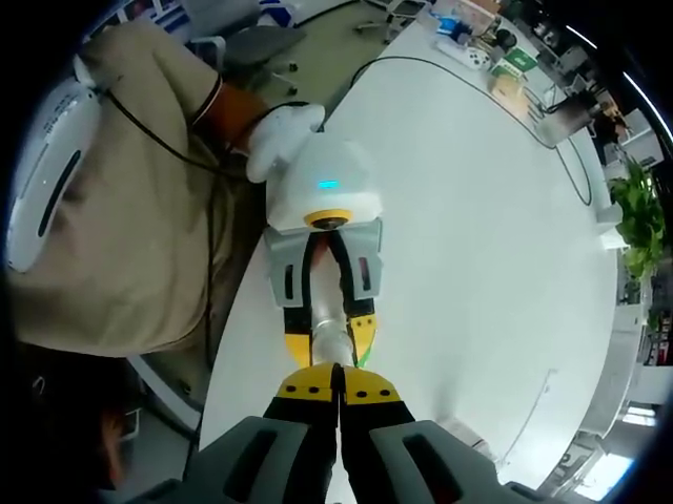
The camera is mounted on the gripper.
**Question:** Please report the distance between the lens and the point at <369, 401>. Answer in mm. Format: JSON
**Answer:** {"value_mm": 74}

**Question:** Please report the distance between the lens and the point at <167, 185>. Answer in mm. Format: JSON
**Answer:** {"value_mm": 170}

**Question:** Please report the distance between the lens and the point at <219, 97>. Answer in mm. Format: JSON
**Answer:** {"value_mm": 238}

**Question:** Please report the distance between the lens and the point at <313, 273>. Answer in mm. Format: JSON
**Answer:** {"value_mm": 236}

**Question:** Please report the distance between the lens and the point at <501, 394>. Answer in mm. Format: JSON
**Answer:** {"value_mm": 250}

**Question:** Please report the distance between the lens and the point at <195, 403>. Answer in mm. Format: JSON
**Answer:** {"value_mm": 237}

